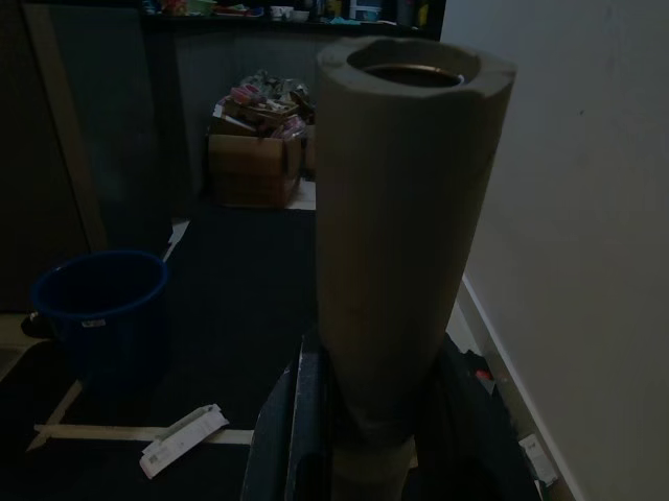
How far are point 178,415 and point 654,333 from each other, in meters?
0.767 m.
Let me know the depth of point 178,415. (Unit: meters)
0.799 m.
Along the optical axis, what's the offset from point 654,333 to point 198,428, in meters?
0.250 m.
